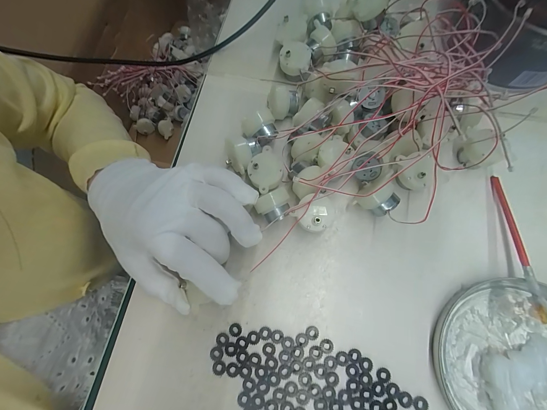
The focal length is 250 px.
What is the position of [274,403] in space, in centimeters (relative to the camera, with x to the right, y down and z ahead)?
(0.0, 15.4, 19.2)

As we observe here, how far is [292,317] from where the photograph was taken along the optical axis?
209mm

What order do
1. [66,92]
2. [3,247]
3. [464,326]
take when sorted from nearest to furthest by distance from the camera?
[3,247]
[464,326]
[66,92]

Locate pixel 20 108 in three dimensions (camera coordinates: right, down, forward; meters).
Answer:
(-0.246, -0.094, 0.240)

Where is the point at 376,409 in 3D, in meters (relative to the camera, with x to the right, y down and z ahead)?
(0.079, 0.156, 0.188)

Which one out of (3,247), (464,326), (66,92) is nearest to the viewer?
(3,247)

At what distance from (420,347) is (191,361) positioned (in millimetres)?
185

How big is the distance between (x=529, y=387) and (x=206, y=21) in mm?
663

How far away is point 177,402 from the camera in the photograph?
0.194m

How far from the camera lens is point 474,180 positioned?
23.7cm

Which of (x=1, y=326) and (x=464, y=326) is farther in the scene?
(x=464, y=326)

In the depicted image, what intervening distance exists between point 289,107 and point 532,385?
29.5 cm

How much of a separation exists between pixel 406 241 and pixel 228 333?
17.7cm

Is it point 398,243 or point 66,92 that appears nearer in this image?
point 398,243

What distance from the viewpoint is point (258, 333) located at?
0.205 metres

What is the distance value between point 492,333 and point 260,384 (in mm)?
191

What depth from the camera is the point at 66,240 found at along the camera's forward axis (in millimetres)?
216

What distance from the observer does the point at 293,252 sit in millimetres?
224

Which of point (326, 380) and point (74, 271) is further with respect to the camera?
point (74, 271)

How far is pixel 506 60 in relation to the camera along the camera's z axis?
23.2 cm

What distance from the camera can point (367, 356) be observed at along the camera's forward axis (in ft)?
0.649

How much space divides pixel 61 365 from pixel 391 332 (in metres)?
0.276

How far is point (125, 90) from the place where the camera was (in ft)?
1.521
